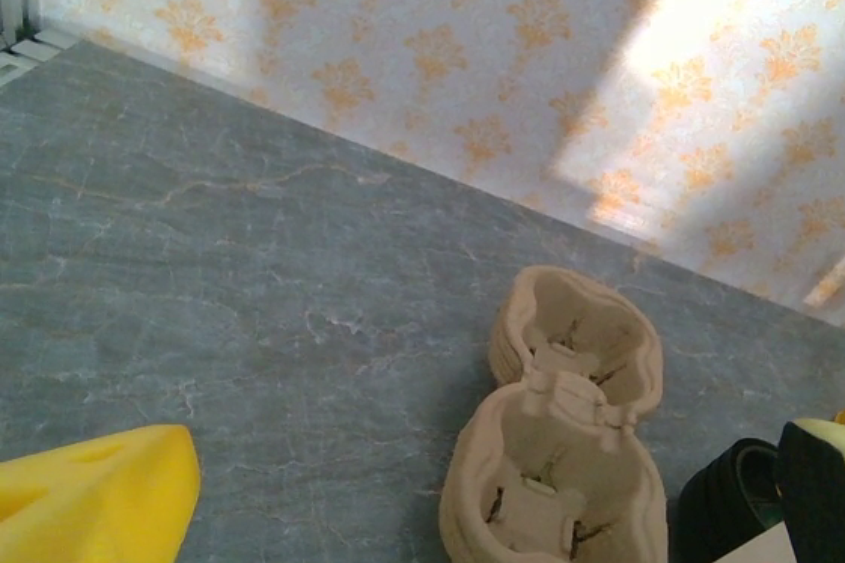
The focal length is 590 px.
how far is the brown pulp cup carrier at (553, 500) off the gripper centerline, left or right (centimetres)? Estimate: 3.9 centimetres right.
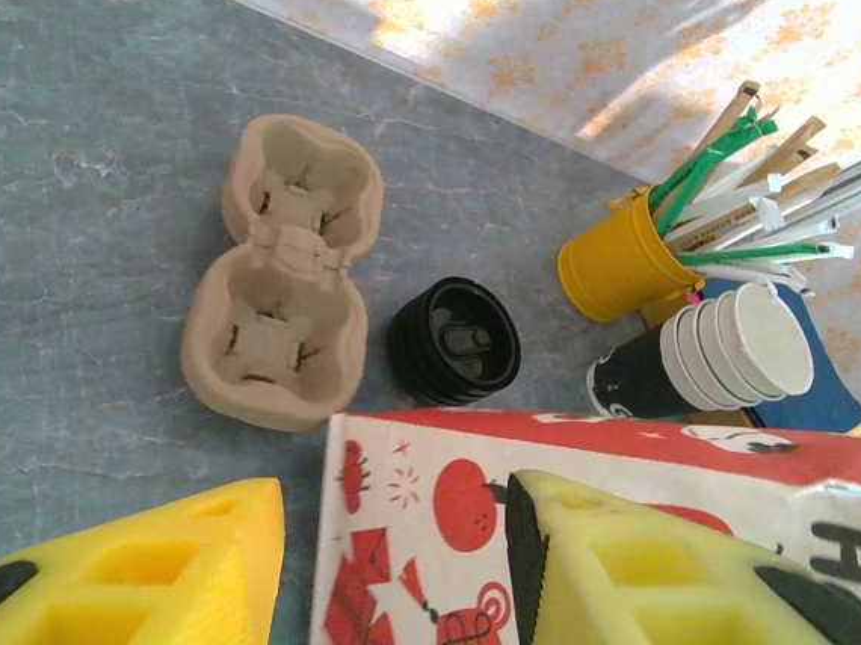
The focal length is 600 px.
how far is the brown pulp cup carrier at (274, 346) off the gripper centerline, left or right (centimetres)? Estimate: 7.8 centimetres left.
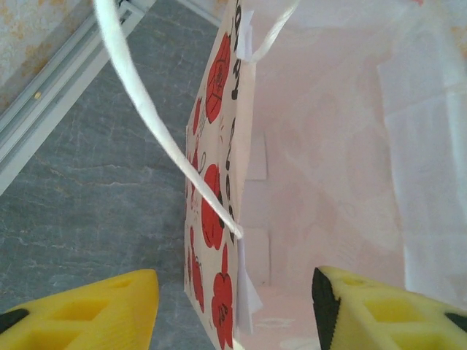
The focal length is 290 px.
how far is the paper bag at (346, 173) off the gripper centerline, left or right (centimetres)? Estimate: 9.5 centimetres right.
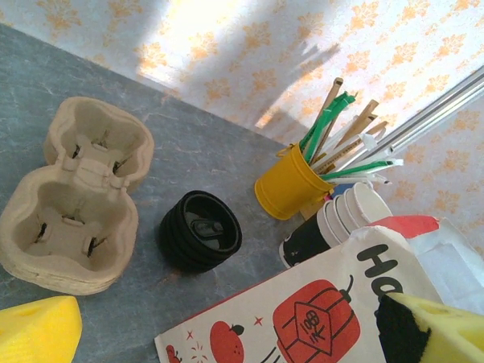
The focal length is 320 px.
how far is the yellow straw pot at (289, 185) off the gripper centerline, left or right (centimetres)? Estimate: 10.2 centimetres right.
